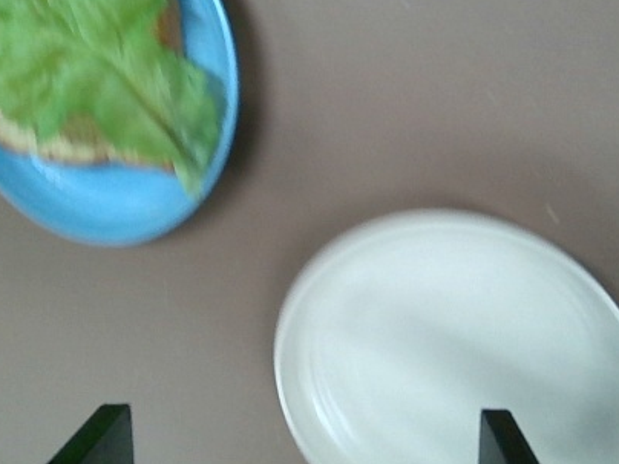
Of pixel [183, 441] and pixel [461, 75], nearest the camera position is pixel [461, 75].
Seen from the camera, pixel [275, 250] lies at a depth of 338 millimeters.
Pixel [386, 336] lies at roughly 316 millimeters from the camera.
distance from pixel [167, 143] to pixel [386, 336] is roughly 154 millimeters
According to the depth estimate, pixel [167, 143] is 314 millimeters from the camera.
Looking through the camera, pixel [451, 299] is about 297 millimeters away.
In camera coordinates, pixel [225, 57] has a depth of 301 millimeters.
